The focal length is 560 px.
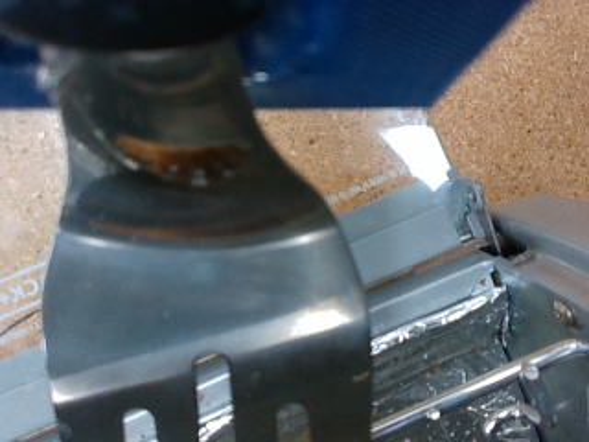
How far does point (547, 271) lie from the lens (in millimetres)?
134

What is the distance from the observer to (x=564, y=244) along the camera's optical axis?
13.1cm

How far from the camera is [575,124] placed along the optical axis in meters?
0.242

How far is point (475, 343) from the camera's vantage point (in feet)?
0.524

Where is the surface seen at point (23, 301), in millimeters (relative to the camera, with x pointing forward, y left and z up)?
(171, 84, -25)

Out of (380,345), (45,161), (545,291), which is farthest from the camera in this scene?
(45,161)

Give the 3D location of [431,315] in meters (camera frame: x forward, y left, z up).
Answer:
(0.154, -0.035, -0.027)

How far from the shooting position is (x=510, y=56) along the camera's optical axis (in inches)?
9.31

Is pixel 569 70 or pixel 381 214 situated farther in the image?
pixel 569 70

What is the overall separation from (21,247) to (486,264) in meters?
0.179

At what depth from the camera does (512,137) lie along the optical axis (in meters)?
0.241

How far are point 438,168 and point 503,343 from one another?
5.4cm

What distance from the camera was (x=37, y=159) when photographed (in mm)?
224

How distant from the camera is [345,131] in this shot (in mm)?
233

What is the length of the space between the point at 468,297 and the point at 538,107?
4.78 inches

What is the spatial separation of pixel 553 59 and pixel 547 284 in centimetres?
14.4

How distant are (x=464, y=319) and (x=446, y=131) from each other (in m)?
0.107

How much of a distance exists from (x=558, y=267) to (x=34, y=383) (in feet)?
0.486

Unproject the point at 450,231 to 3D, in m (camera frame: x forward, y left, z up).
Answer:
(0.168, -0.044, -0.004)

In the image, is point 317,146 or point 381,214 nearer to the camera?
point 381,214

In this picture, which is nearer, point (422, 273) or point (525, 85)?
point (422, 273)

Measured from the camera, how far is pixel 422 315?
15.5 centimetres

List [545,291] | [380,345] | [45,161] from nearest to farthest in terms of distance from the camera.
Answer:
1. [545,291]
2. [380,345]
3. [45,161]
